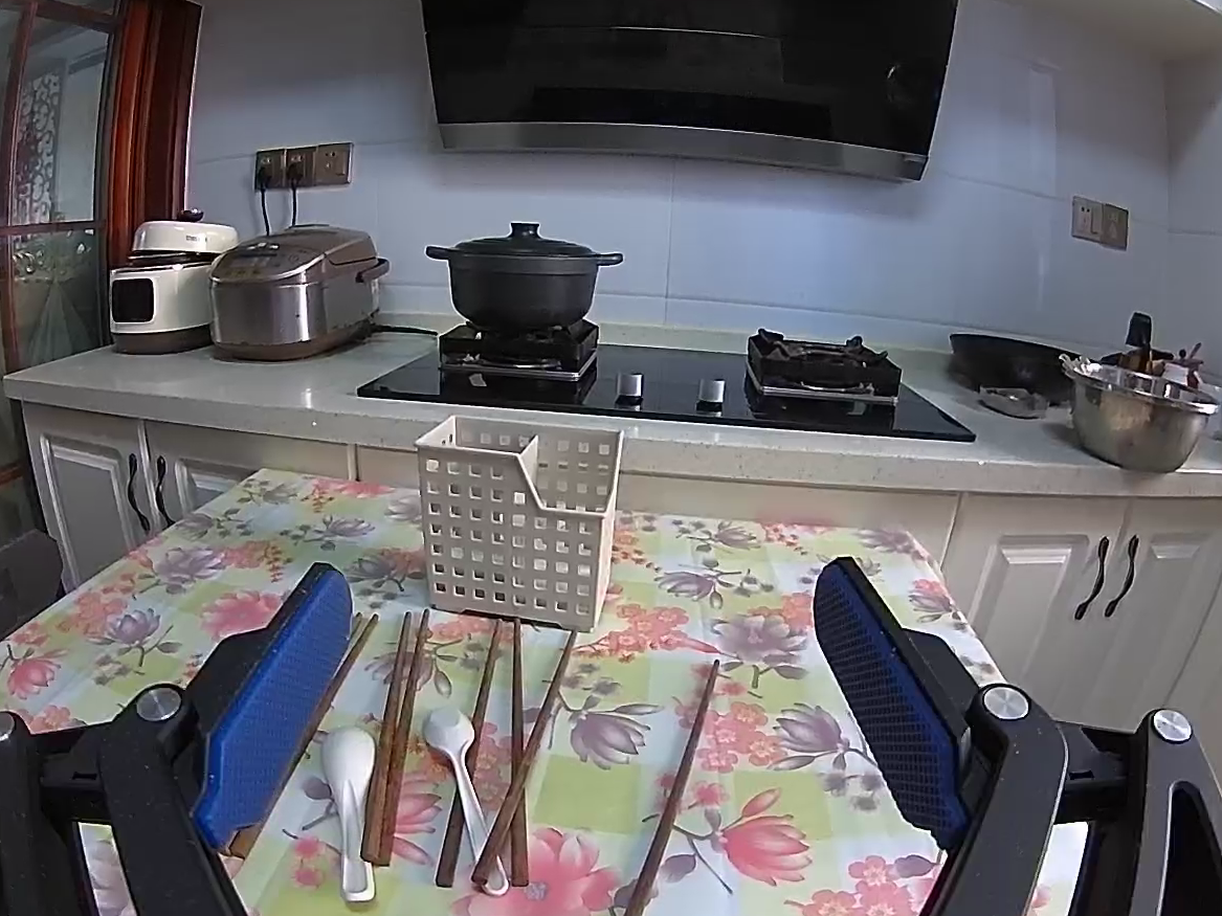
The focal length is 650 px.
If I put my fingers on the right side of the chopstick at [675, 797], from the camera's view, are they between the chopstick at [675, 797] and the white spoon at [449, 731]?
no
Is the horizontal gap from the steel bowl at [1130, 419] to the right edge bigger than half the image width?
no
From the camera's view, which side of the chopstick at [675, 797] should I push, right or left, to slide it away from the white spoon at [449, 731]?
left
